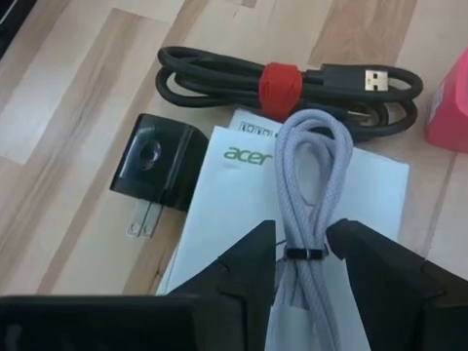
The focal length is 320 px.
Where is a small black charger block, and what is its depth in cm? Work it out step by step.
Position in the image: (157, 174)
Opposite edges: (148, 200), (173, 120)
Size in pixels = √((173 − 148)² + (200 − 120)²) = 84 px
True size ≈ 3.7 cm
Distance from the camera = focal length × true size / size in pixels = 320 × 3.7 / 84 = 14.1 cm
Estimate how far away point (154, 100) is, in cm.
18.3
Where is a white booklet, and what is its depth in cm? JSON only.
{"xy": [235, 196], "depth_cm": 13.0}
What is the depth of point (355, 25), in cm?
18.3
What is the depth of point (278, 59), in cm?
18.2
